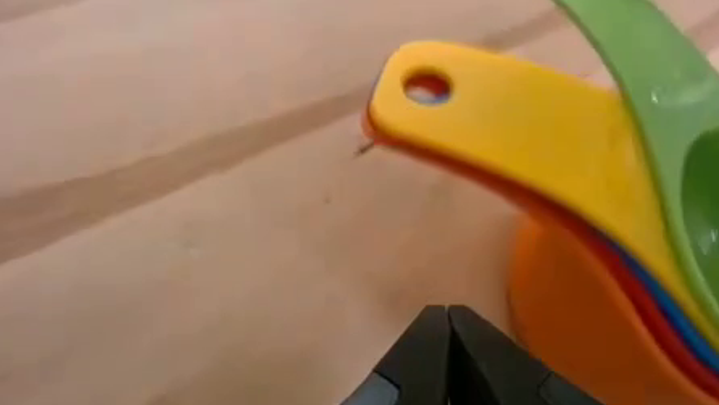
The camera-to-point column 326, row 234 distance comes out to 15.2 centimeters.
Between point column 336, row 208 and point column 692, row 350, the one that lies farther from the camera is point column 336, row 208.
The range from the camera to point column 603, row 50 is 12.5 centimeters.
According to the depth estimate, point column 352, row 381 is 13.8 centimeters from the camera.
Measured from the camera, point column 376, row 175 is 16.5 centimeters away.
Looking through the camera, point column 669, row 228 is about 10.7 centimeters away.
